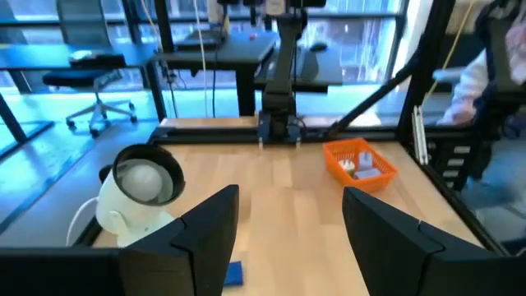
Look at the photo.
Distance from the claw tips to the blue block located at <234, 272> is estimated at 363 millimeters.
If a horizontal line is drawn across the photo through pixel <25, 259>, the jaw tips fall above it.
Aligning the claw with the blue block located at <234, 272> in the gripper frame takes 60 millimeters to the left and 271 millimeters down.
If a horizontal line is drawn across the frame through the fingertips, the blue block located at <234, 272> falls below it.
